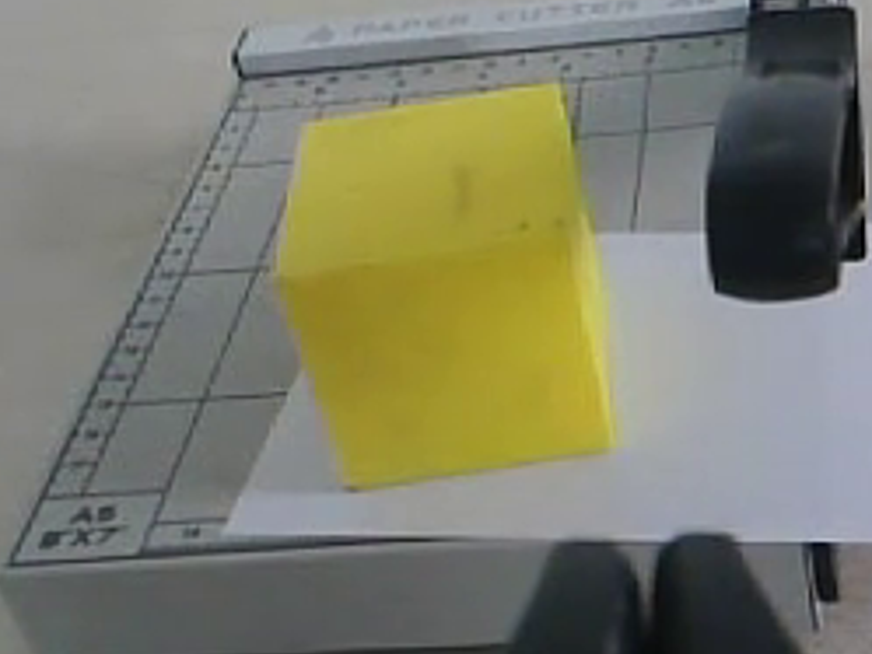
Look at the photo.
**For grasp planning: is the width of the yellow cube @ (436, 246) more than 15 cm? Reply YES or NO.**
NO

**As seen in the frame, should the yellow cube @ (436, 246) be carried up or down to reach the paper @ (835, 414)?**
down

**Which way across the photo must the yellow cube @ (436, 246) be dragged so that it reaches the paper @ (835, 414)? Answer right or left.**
right

